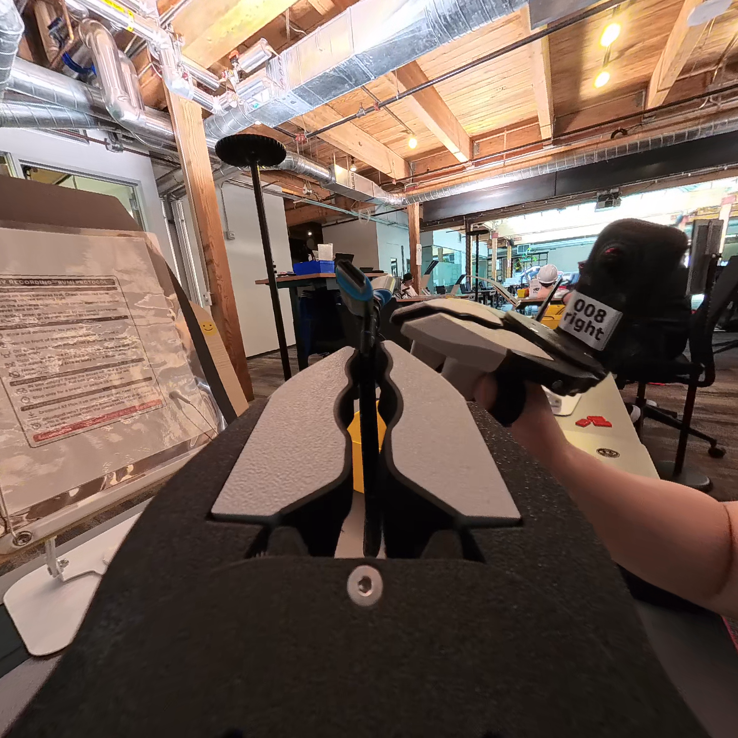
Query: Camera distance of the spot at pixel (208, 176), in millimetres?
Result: 2749
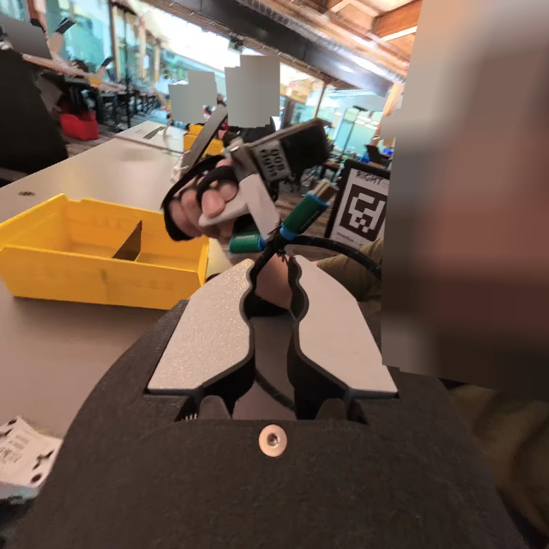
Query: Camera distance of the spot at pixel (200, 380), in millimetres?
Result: 65
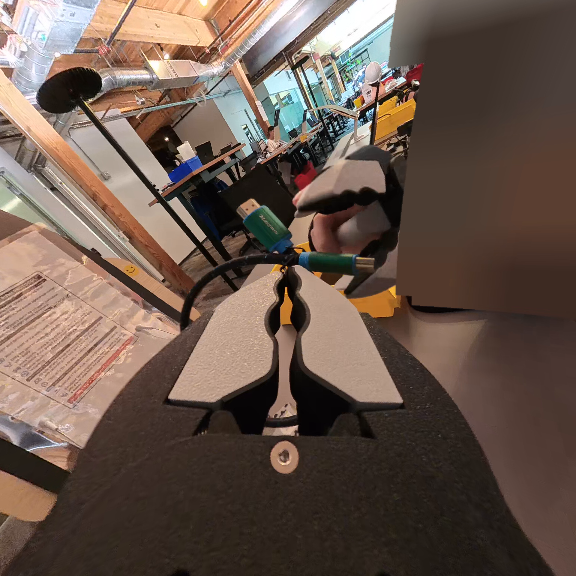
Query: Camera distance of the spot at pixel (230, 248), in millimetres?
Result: 4344
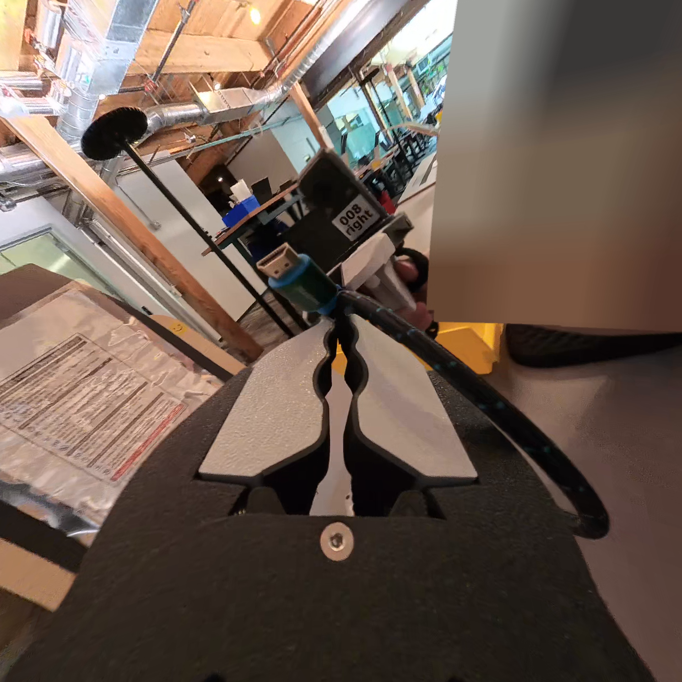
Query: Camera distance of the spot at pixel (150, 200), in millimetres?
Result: 4804
